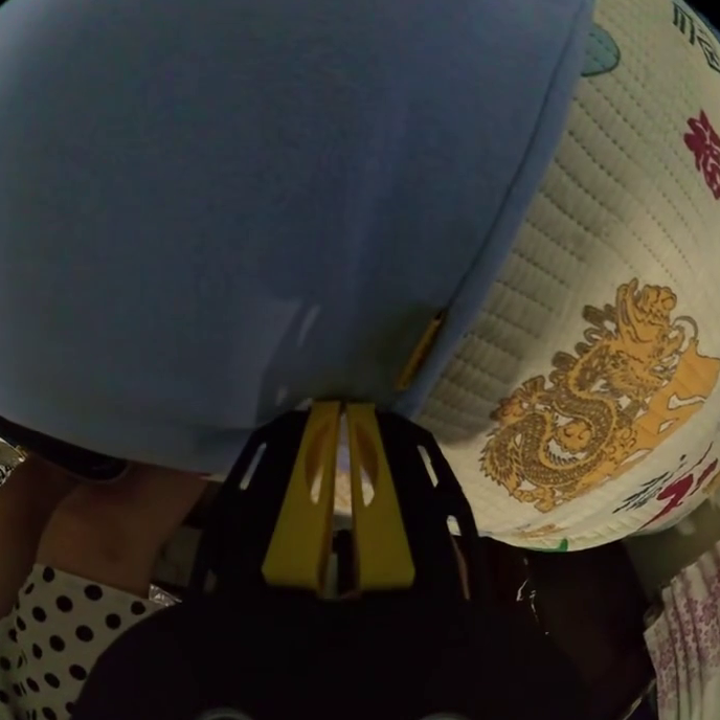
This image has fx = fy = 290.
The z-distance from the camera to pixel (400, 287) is 10 cm.
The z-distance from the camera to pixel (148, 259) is 9 cm.
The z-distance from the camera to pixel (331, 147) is 7 cm.
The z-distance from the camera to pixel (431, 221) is 9 cm.
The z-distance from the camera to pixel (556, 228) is 10 cm.
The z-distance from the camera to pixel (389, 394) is 13 cm.
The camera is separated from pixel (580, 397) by 14 cm.
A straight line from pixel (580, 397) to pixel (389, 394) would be 11 cm long.
